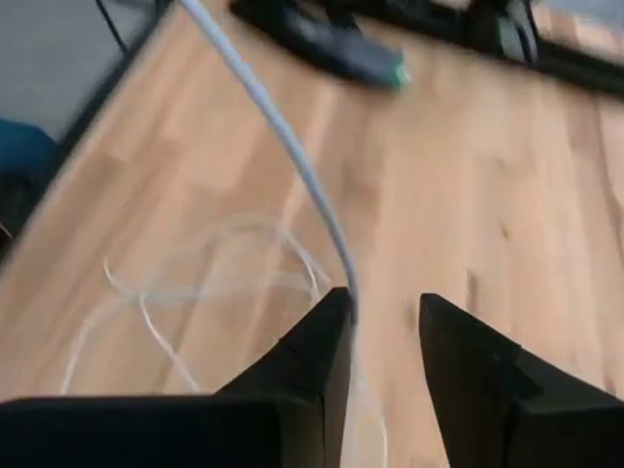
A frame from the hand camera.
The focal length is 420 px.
[request] the spot at [313, 200] or the spot at [525, 176] nearer to camera
[1] the spot at [313, 200] [2] the spot at [525, 176]
[reply] 1
[request] Please tell me the depth of the spot at [393, 208] as seen from the camera.
[1] 0.213 m [2] 0.401 m
[reply] 2
[request] the depth at the spot at [484, 30]?
[1] 0.255 m [2] 0.521 m
[reply] 2
